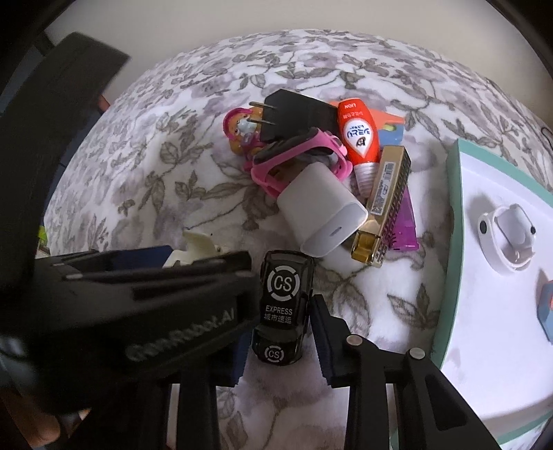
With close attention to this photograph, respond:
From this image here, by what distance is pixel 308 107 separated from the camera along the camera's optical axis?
0.123m

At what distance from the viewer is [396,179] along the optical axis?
109 millimetres

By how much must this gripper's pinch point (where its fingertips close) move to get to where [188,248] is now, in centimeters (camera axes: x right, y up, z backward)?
(-6.5, 3.3, -0.9)

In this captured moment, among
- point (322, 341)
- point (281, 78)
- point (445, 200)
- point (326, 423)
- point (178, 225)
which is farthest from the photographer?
point (281, 78)

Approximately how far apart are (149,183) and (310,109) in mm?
188

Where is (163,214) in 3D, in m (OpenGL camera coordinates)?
(-0.111, 0.028, -0.180)

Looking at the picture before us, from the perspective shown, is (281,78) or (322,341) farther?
(281,78)

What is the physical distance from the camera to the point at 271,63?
0.763 ft

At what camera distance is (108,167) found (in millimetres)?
254

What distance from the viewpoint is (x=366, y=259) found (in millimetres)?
111

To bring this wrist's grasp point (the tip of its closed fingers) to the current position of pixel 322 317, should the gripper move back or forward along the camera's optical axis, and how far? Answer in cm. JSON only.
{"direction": "back", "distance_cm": 3.7}

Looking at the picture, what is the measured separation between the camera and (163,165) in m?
0.204

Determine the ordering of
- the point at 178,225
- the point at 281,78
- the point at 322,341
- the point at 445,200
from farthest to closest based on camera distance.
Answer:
the point at 281,78 > the point at 178,225 > the point at 445,200 > the point at 322,341

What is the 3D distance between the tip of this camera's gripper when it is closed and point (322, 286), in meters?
0.028

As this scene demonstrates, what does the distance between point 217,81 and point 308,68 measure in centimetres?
13.5

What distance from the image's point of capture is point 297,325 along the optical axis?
0.106 meters

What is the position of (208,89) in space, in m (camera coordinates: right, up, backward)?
(-0.106, 0.229, -0.241)

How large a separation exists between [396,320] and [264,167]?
12.5cm

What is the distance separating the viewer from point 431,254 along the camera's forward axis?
0.389ft

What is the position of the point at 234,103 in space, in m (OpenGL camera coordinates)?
(-0.055, 0.170, -0.212)

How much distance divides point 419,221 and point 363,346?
0.343 feet

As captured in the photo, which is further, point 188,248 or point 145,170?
point 145,170

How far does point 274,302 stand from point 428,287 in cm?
10.0

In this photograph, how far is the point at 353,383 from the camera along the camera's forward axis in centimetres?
5.7

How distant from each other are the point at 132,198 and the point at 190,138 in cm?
9.9

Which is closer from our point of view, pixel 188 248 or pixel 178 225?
pixel 188 248

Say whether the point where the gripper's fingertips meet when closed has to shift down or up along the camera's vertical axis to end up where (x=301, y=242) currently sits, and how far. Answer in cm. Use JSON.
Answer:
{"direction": "up", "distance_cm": 3.8}
